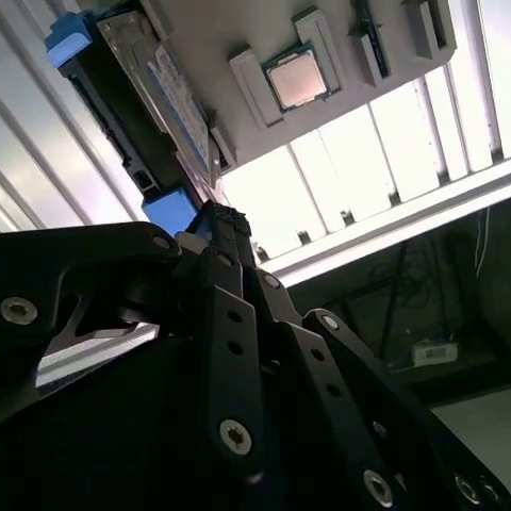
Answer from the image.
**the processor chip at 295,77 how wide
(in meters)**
0.032 meters.

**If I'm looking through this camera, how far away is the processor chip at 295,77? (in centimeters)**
28.4 centimeters.

